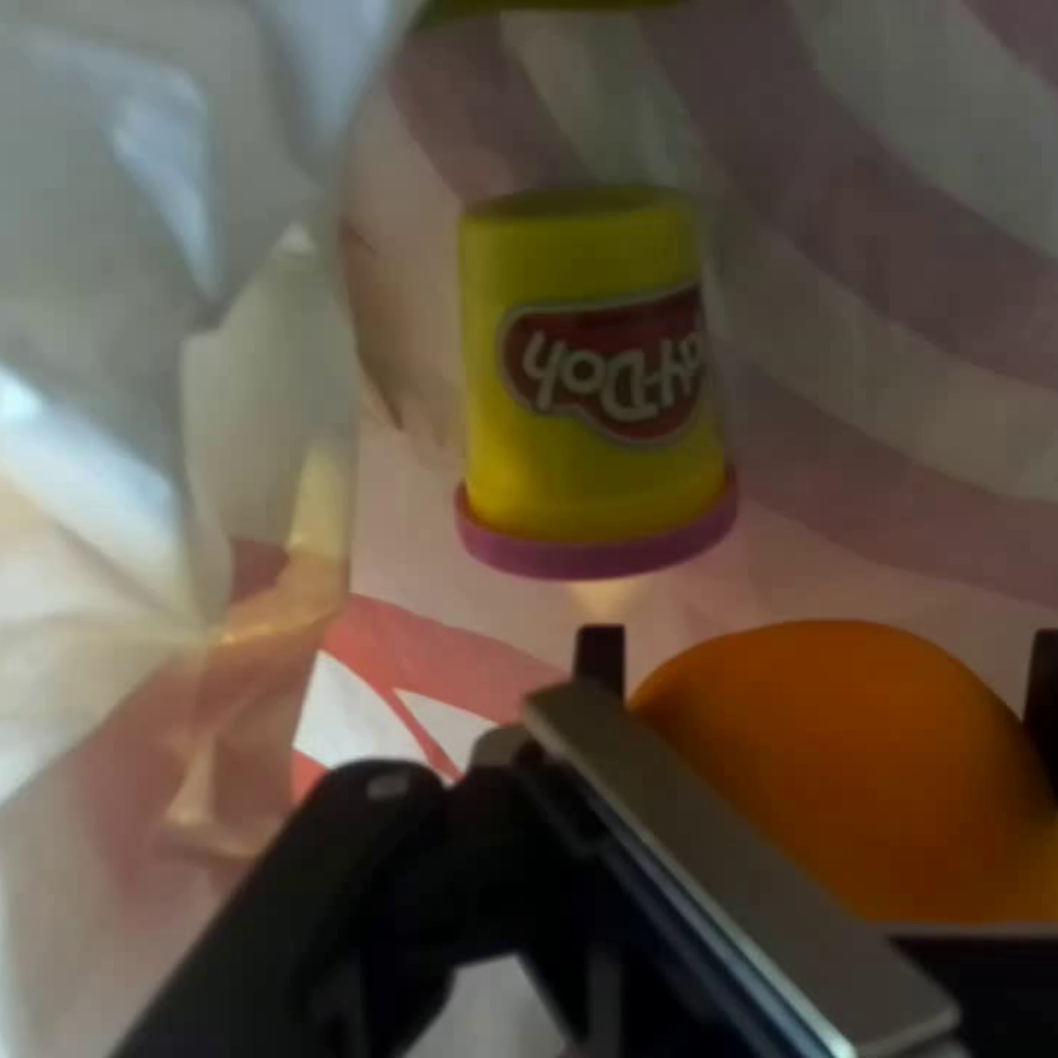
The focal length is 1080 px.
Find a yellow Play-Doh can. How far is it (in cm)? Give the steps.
Position in the image: (601, 487)
Edges: (467, 391), (711, 373)
Apparent span = √((711 - 467)² + (391 - 373)²) = 245 px
Real span ≈ 4.0 cm
Depth = focal length · real span / apparent span = 1080 · 4.0 / 245 = 17.6 cm
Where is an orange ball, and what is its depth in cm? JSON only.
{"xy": [842, 729], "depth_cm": 14.2}
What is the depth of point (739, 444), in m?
0.211
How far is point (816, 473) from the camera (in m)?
0.210
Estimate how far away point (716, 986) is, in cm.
8.4
